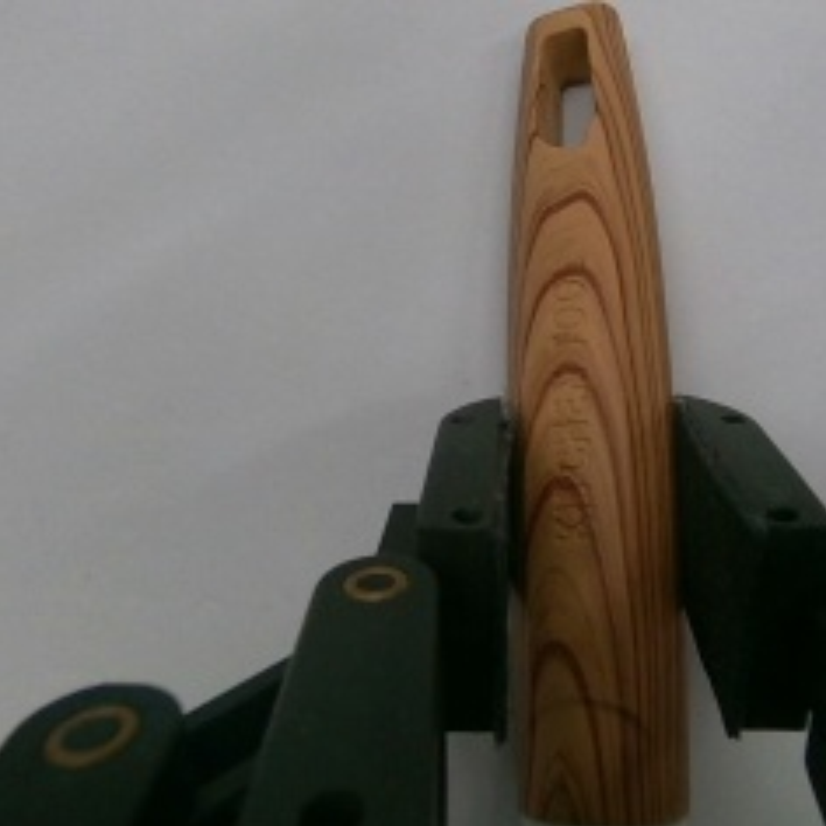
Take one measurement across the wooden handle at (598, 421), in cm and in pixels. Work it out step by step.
True size ≈ 1.9 cm
Edges: (516, 424), (674, 420)
Size in the image = √((674 − 516)² + (424 − 420)²) = 158 px
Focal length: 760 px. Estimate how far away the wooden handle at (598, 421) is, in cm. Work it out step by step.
Distance = focal length × true size ÷ size in the image = 760 × 1.9 ÷ 158 = 9.1 cm
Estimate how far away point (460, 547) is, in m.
0.072
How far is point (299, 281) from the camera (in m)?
0.122
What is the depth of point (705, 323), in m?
0.120
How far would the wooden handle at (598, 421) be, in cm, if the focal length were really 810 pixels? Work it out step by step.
Distance = focal length × true size ÷ size in the image = 810 × 1.9 ÷ 158 = 9.7 cm
